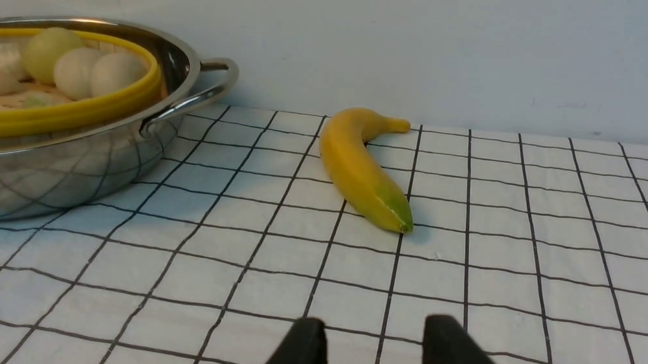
the spot at (94,288) z-depth (inches) = 14.7
Euclidean distance the spot at (597,226) to the spot at (630,228) (inches) = 1.0
depth of the spot at (597,226) (inches) = 17.7
the spot at (318,71) depth (from camera) (inches) = 23.0
